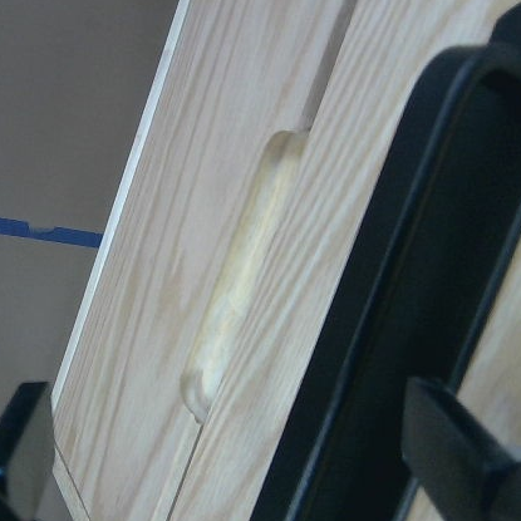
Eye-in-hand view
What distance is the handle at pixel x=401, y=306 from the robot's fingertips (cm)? About 5.1 centimetres
